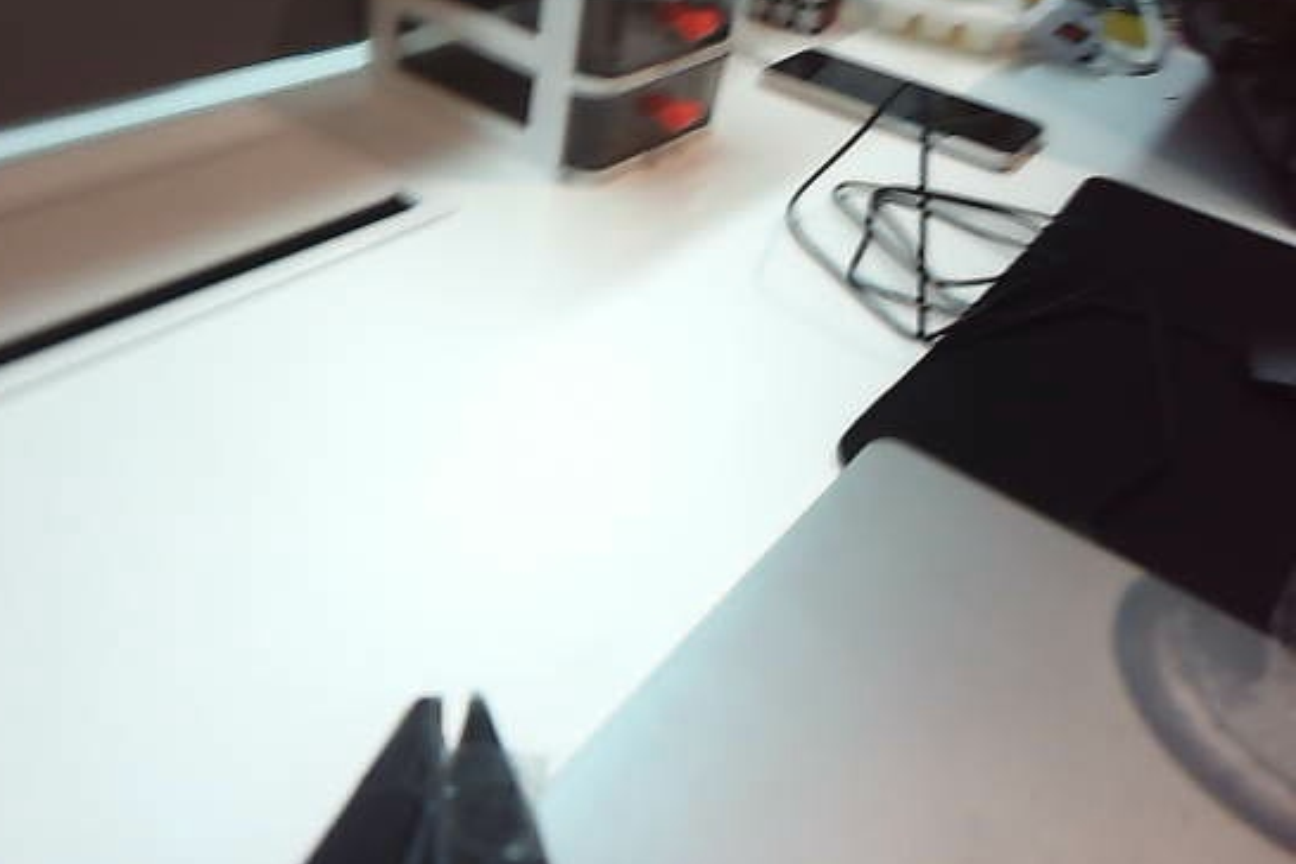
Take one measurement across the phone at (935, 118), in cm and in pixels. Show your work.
True size ≈ 16.8 cm
Endpoints: (771, 64), (1032, 151)
Apparent size = √((1032 - 771)² + (151 - 64)²) = 275 px
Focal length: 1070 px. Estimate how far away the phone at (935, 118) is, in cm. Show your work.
Distance from the camera = focal length × true size / apparent size = 1070 × 16.8 / 275 = 65.4 cm
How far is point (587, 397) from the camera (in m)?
0.397
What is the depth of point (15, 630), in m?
0.281
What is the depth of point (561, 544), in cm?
33.3
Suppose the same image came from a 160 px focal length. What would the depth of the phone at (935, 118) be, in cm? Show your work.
Distance from the camera = focal length × true size / apparent size = 160 × 16.8 / 275 = 9.8 cm
